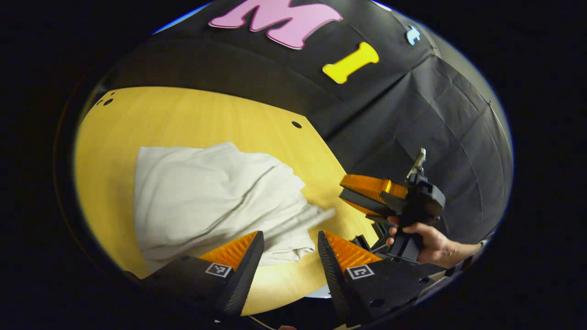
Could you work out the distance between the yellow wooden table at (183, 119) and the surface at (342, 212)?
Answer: Just about 56.3 centimeters.
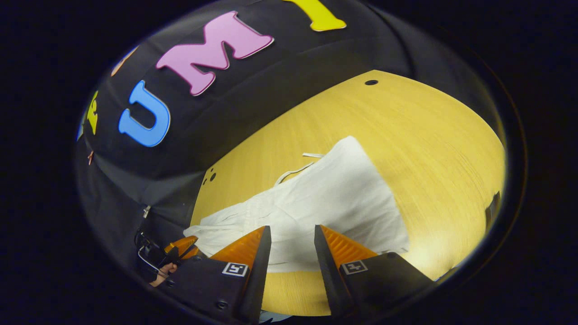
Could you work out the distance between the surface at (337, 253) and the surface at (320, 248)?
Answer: Just about 1.9 centimeters.
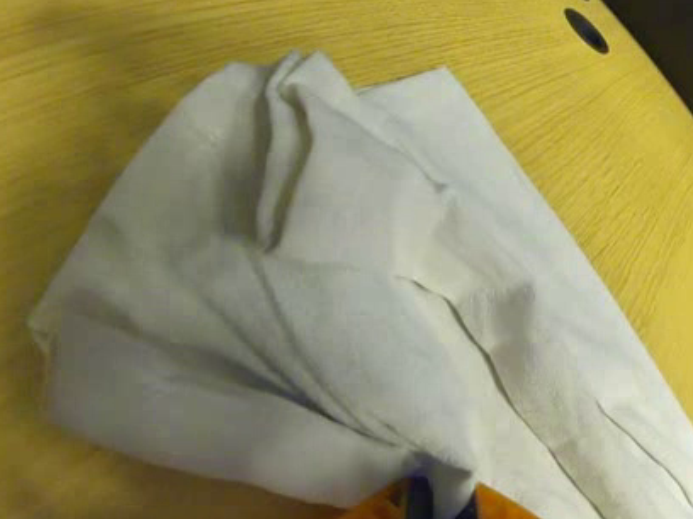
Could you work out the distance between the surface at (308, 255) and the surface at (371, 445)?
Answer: Just about 5.9 centimeters.
